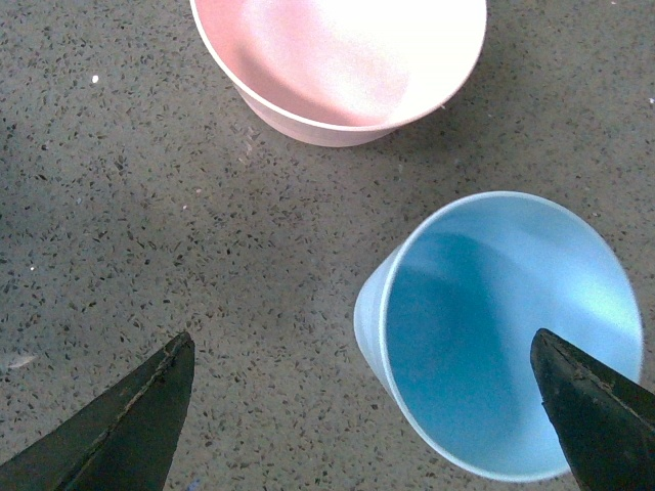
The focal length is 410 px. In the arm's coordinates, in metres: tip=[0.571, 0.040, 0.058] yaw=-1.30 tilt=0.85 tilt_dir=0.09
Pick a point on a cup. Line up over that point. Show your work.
Cup: pixel (504, 265)
Where the gripper would land: (306, 356)
Offset right in the image ≈ 0.066 m
Offset up in the image ≈ 0.032 m
Image right, in the arm's axes = (cos(yaw), sin(yaw)) = (cos(-1.30), sin(-1.30)) = (0.267, -0.964)
Image up, in the arm's axes = (-sin(yaw), cos(yaw)) = (0.964, 0.267)
Move = offset right × image right + offset up × image up = 0.066 × (0.267, -0.964) + 0.032 × (0.964, 0.267) = (0.048, -0.055) m
Target = tip + move = (0.571, 0.040) + (0.048, -0.055) = (0.619, -0.015) m
Length of the move = √(0.048² + (-0.055)²) = 0.073 m
Lined up to begin with (within 0.02 m)? 0.073 ≥ 0.02, so no
